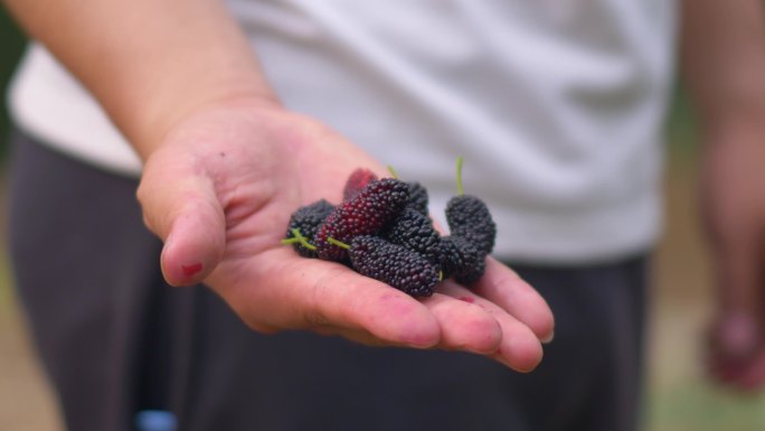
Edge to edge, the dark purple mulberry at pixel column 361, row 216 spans 13 millimeters.
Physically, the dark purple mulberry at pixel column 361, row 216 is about 34 millimeters in length.
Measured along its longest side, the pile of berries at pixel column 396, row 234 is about 62 millimeters.
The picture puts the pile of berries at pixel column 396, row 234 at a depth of 476 millimeters.
